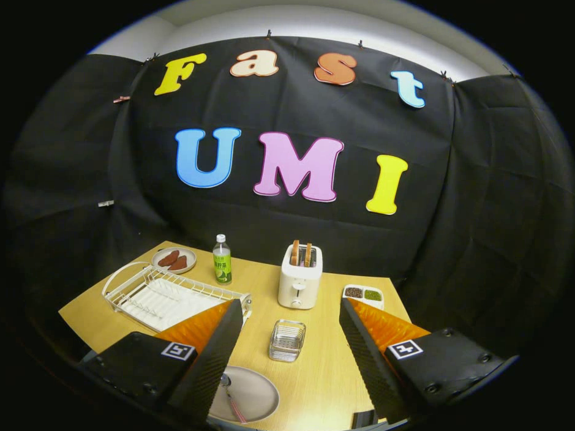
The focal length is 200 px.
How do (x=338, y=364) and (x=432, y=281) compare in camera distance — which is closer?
(x=338, y=364)

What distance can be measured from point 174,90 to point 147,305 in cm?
109.5

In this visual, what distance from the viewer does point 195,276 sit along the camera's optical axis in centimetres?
65.9

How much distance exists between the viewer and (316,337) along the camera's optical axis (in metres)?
0.43

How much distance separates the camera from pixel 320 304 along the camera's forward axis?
0.57m

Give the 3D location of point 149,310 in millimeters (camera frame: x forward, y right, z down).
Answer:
(426, -421, 320)

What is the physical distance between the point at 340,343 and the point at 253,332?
0.23 m

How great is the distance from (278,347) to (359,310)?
0.32 meters

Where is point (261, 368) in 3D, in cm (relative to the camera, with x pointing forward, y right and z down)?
(32.2, -6.4, 39.5)

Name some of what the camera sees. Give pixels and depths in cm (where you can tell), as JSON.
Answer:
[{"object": "white toaster", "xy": [300, 277], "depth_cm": 51.3}, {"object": "grey plate", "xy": [252, 392]}, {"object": "green bottle", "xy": [222, 259], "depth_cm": 60.4}, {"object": "wooden table", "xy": [321, 367], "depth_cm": 32.9}, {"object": "small wire basket", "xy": [286, 340]}, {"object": "white dish rack", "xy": [167, 296], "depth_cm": 51.3}]

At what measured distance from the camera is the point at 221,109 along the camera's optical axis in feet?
2.41

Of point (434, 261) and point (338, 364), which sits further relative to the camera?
point (434, 261)

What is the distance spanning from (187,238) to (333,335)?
83.1 cm

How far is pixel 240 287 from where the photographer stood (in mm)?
638

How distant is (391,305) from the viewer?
1.824 feet

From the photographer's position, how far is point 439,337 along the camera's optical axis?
57 mm

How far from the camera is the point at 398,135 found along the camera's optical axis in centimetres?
72.1

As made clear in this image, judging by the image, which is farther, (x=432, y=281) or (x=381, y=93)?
(x=432, y=281)
